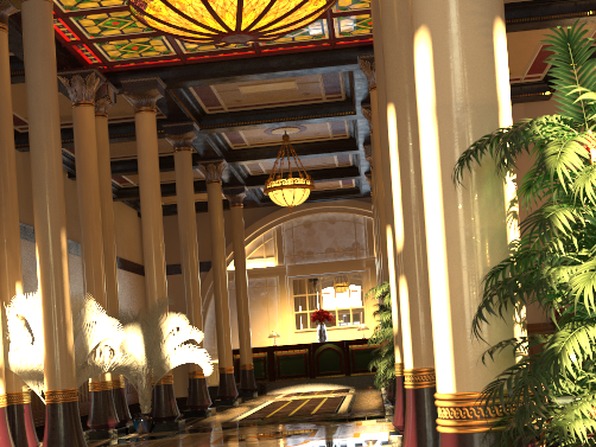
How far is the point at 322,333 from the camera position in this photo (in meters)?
30.3

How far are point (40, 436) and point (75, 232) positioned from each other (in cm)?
881

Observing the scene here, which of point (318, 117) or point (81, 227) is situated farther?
point (318, 117)

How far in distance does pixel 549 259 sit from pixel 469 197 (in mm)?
379

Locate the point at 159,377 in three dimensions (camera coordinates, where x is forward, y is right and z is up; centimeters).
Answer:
(1662, -220, -252)

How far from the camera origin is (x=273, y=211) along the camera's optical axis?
1326 inches

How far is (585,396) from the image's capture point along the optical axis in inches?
133

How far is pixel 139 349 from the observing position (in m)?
16.6

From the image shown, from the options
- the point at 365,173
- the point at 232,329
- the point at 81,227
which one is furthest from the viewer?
the point at 232,329

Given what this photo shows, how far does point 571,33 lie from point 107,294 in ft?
47.4

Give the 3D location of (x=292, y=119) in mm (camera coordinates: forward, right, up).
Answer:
(21584, -125, 2113)

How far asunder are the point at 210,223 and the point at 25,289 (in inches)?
196

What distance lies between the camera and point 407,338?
7838 mm

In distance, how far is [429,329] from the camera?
306 inches

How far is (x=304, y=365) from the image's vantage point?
98.5 ft

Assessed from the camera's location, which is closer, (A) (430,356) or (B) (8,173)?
(A) (430,356)

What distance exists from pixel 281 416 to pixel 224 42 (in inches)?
271

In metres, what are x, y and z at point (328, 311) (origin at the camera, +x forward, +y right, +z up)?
(30.48, 0.96, -2.62)

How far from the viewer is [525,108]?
2219 cm

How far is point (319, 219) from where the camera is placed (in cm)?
3343

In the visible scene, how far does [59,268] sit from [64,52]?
6.04m

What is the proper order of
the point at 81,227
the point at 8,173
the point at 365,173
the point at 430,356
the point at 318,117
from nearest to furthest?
the point at 430,356
the point at 8,173
the point at 81,227
the point at 318,117
the point at 365,173

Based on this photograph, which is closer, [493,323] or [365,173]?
[493,323]
